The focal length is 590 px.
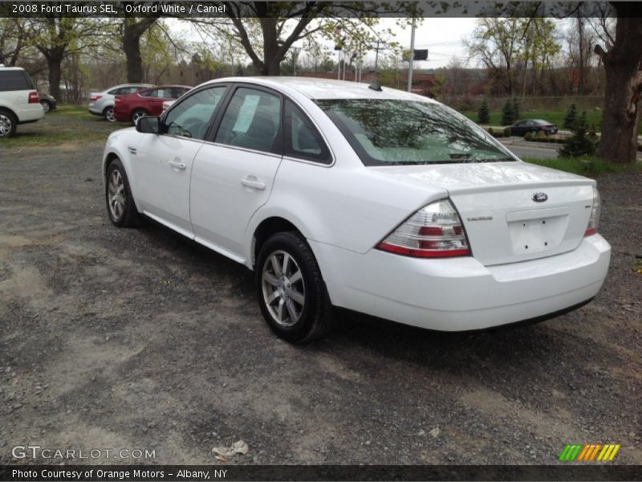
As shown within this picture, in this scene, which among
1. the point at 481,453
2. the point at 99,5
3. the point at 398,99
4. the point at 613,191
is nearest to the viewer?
the point at 481,453

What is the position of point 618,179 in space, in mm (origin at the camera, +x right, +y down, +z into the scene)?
(5219, -1078, 10344)

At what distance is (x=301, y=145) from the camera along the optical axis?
376cm

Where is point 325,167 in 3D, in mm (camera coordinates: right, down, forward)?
(26, -434, 3484)

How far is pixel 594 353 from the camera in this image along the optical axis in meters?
3.77

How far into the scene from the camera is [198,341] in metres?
3.75

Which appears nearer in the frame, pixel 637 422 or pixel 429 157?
pixel 637 422

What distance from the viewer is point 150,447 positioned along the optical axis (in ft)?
8.80

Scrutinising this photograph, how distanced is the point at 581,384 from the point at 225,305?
244cm

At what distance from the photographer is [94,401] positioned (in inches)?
120

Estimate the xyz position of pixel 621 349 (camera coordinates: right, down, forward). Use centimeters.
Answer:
(196, 70, 384)

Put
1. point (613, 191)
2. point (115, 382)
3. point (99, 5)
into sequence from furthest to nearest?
1. point (99, 5)
2. point (613, 191)
3. point (115, 382)

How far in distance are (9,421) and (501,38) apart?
54.1 ft

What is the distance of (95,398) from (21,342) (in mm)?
940

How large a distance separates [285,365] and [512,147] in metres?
30.1

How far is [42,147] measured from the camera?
14.9 meters

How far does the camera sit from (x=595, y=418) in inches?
120

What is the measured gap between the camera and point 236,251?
4.23m

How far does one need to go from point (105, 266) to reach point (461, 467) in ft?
11.9

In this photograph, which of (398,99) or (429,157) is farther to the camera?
(398,99)

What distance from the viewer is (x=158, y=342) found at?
12.2 ft

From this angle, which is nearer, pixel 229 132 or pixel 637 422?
pixel 637 422

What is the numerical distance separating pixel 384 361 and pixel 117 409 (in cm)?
154
